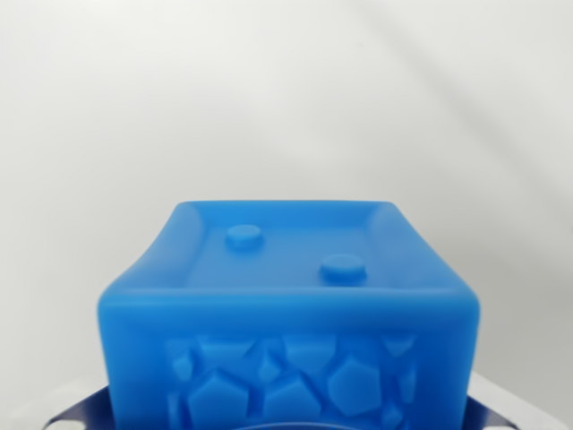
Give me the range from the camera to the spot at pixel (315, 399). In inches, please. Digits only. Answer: 2.8
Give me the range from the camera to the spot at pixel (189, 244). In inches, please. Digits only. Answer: 3.4
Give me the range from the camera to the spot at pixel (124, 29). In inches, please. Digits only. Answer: 8.2
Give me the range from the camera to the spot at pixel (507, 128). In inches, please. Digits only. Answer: 8.7
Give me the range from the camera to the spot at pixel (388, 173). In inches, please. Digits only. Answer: 9.0
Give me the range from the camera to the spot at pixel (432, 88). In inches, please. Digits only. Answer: 8.5
